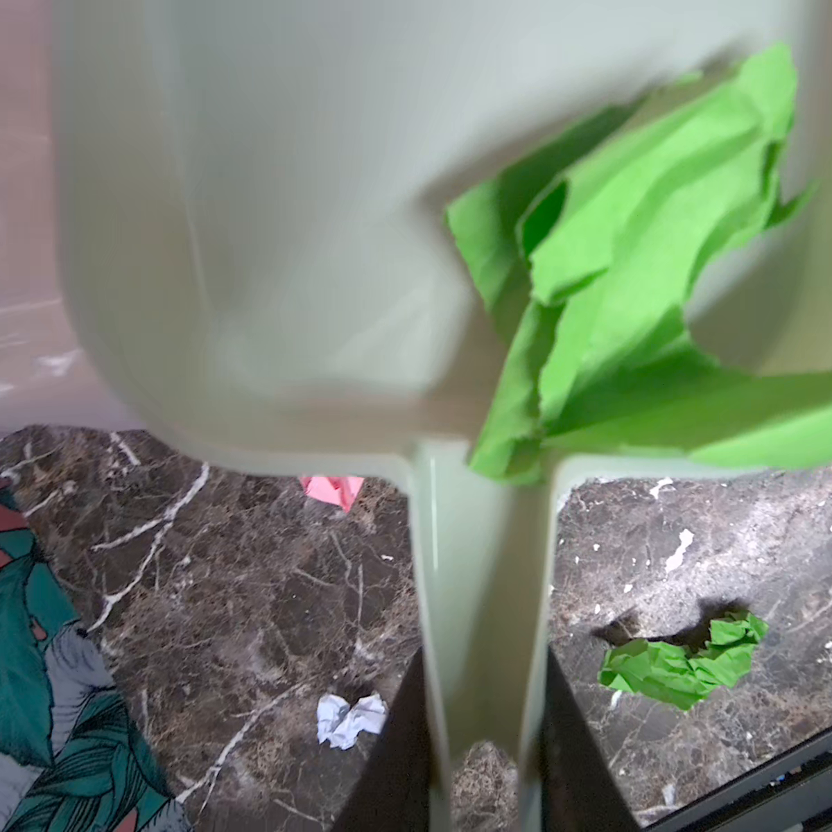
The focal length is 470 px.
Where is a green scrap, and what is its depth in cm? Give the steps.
Position in the image: (655, 668)
Edges: (611, 688), (754, 649)
Span in pixels = sqrt((754 - 611)^2 + (688 - 649)^2) = 148 px
Physical span ≈ 9.6 cm
Distance from the camera = focal length * physical span / span in pixels = 470 * 9.6 / 148 = 30.5 cm
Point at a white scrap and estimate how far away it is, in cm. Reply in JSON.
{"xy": [340, 720], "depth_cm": 35.6}
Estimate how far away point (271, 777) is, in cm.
39.4
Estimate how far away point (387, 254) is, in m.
0.07
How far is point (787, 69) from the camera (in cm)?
6.2
